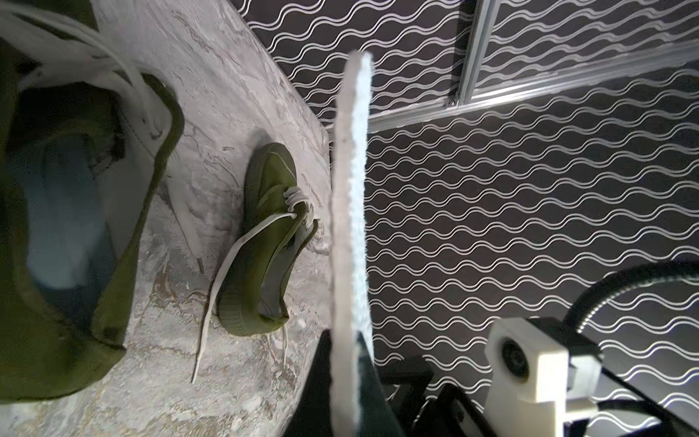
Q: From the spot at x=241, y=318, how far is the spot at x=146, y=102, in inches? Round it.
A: about 8 inches
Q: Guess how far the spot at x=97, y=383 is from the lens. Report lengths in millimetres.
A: about 174 millimetres
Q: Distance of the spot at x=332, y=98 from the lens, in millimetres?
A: about 653 millimetres
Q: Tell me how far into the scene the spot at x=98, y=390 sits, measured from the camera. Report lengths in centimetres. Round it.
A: about 17 centimetres
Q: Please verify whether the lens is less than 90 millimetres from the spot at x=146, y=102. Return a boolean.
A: false
